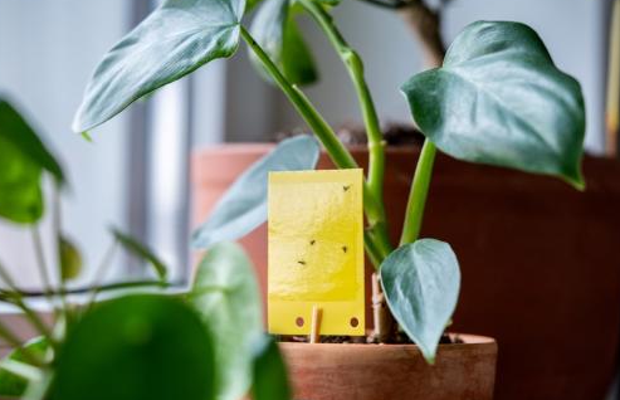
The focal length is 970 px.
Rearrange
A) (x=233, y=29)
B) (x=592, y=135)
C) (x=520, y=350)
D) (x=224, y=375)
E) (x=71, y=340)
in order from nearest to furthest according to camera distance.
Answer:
(x=71, y=340), (x=224, y=375), (x=233, y=29), (x=520, y=350), (x=592, y=135)

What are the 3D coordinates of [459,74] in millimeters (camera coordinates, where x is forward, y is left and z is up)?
(613, -95, 79)

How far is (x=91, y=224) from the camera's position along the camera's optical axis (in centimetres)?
145

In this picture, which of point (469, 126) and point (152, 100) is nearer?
point (469, 126)

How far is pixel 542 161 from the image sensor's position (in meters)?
0.51

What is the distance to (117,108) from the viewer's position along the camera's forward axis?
64 centimetres

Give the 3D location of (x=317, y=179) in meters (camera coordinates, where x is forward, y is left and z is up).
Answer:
(0.73, -0.01, 0.02)

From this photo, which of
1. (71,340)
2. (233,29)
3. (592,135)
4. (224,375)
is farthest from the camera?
(592,135)

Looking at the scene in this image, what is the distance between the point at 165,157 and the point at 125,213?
12cm

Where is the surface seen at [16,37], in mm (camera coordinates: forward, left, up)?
(1296, 388, 215)

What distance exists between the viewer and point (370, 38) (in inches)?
65.5

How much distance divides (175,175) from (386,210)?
0.67 meters

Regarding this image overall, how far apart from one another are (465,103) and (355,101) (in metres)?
1.09

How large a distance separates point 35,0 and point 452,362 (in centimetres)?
89

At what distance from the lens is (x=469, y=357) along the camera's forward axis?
2.28 feet

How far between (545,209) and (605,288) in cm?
13

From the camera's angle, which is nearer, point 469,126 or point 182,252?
point 469,126

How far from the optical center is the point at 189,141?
1576 millimetres

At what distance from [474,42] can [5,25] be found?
2.65ft

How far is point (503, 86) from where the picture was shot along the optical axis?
1.90 ft

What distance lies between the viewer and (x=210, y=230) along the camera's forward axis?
844mm

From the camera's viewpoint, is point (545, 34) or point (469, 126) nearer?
point (469, 126)

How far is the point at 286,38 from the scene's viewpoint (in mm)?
1109
